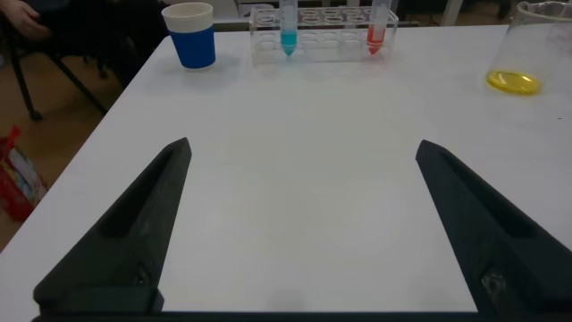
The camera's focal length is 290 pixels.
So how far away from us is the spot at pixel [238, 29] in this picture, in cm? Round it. 201 centimetres.
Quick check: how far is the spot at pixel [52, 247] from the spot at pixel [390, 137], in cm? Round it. 36 centimetres.
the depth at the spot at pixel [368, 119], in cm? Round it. 38 centimetres.
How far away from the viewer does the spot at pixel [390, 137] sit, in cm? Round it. 35 centimetres.
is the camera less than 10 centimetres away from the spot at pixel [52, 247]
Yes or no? No.
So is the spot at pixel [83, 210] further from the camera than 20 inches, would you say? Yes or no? No.
